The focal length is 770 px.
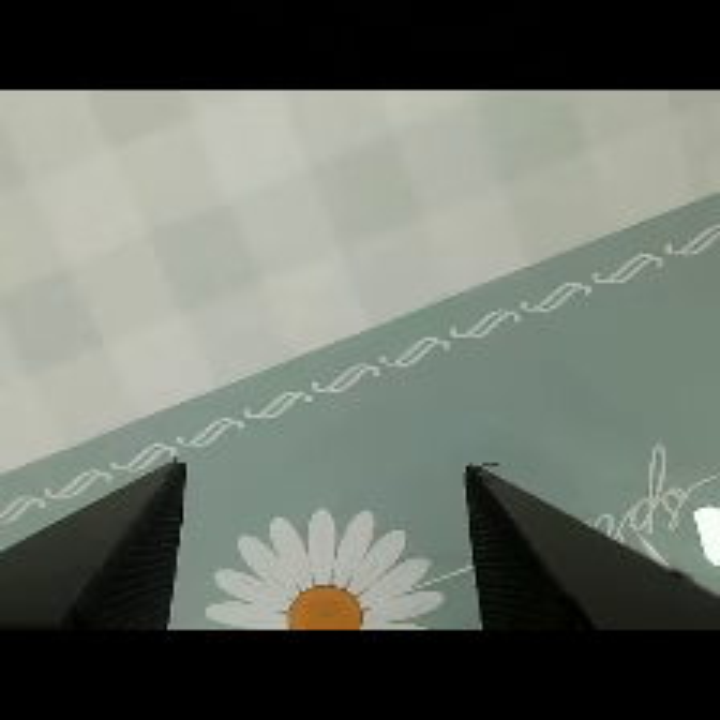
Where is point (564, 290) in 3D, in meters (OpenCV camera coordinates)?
(0.105, -0.038, 0.356)

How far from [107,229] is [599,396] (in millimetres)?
240

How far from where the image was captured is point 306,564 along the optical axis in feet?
1.254

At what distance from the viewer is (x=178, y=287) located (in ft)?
1.150

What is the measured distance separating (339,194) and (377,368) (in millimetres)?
81

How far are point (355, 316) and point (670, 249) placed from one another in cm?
14.7

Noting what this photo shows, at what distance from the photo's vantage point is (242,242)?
1.138 ft

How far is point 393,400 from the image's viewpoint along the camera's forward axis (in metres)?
0.365

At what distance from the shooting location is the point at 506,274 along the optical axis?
354 millimetres

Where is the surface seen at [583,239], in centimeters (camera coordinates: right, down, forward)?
(11.3, -6.1, 35.1)

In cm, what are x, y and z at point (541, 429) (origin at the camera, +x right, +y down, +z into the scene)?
(9.9, 2.7, 37.0)

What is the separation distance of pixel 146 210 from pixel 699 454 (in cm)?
28.6

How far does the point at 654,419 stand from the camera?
0.371 meters

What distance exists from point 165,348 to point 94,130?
100mm

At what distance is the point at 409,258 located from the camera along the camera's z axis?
0.351 metres

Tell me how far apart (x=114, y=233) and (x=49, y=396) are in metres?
0.083

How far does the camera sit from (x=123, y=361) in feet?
1.173

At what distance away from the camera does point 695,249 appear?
35.3cm
